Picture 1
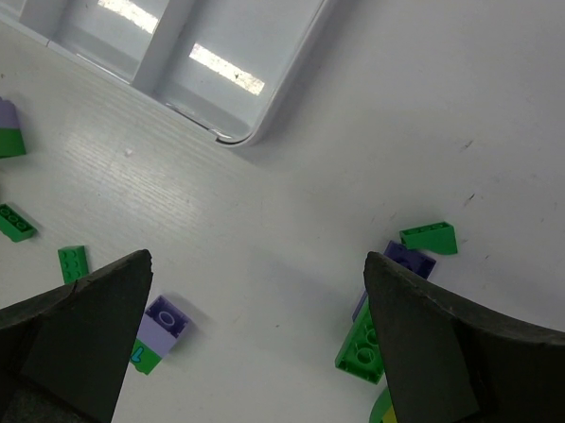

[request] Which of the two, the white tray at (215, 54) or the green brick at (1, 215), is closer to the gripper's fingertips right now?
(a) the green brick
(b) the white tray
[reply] b
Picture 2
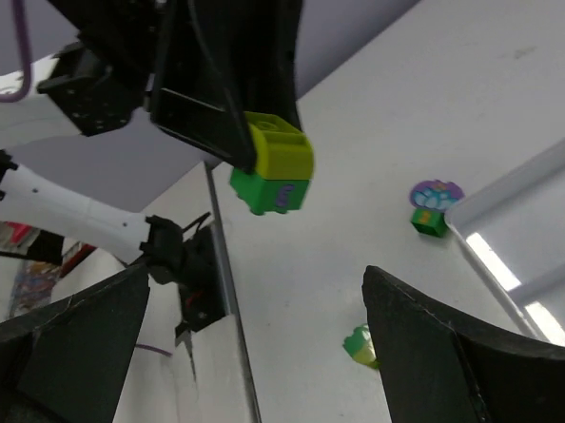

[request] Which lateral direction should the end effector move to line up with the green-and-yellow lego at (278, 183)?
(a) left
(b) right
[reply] b
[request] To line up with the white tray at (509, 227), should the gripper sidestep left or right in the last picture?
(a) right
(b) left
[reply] a
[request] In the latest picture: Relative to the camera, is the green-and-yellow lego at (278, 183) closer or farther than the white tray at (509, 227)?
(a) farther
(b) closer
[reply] b
